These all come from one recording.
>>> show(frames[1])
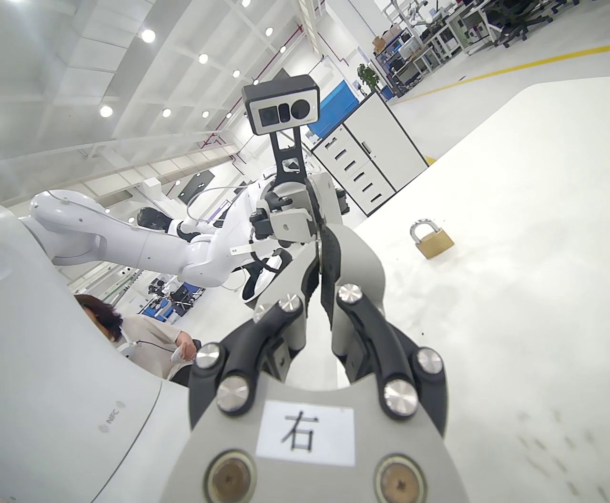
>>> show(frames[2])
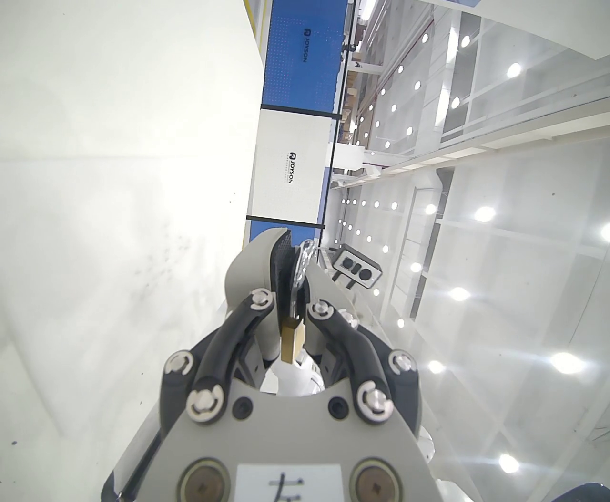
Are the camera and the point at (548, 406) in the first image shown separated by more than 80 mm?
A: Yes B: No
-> A
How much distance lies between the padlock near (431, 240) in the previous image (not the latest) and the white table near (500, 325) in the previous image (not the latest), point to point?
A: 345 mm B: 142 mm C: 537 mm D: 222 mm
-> B
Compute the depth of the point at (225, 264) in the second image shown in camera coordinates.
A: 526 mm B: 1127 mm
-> A
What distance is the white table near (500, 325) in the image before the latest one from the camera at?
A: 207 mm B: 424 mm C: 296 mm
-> A
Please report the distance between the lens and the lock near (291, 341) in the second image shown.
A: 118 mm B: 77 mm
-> A
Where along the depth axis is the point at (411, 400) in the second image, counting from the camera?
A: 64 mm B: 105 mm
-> A
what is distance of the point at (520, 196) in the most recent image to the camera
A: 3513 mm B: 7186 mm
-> A
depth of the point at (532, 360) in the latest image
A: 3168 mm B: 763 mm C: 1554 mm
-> A
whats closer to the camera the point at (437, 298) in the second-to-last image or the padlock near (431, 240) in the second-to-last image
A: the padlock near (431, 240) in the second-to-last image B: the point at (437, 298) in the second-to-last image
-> B
